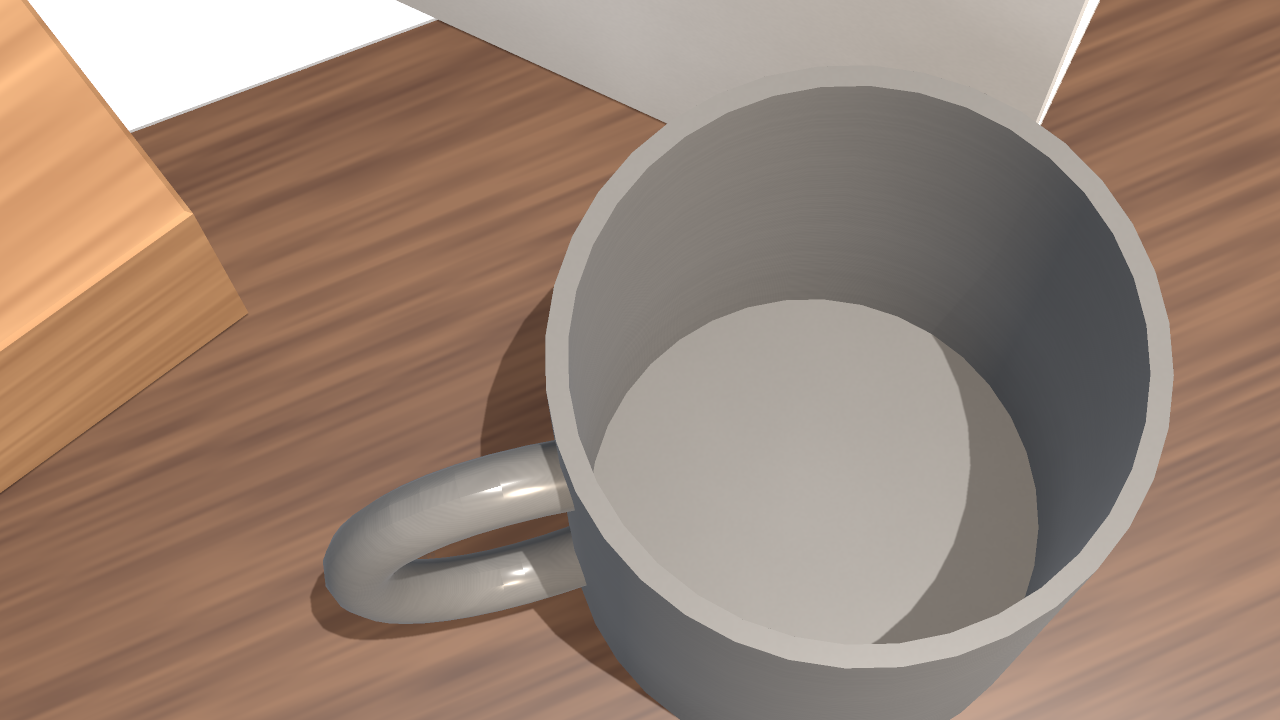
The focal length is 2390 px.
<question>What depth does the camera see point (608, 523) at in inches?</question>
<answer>12.0 in</answer>
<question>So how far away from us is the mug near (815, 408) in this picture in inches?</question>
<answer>16.0 in</answer>
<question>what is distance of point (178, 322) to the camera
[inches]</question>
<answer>15.6 in</answer>
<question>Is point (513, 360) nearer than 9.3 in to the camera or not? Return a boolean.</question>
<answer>false</answer>
